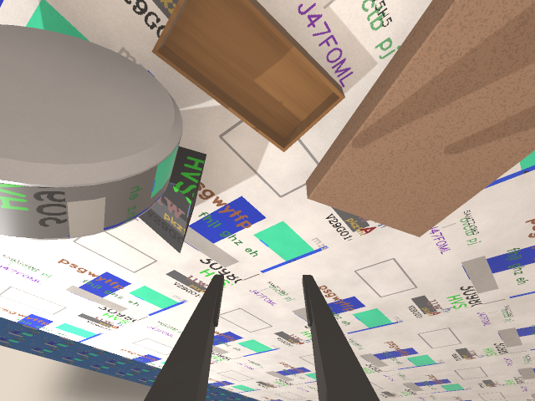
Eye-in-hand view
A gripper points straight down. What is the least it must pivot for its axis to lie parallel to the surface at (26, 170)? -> approximately 43 deg
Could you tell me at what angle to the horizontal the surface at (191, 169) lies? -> approximately 90 deg
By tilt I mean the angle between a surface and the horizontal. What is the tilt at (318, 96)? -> approximately 0 deg
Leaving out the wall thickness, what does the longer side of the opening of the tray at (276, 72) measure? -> approximately 7.1 cm
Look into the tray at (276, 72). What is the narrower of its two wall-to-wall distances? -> approximately 3.7 cm
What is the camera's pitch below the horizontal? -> approximately 45 deg
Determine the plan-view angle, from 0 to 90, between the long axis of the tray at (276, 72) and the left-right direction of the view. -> approximately 41 deg
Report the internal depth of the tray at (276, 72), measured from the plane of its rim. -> approximately 0.9 cm
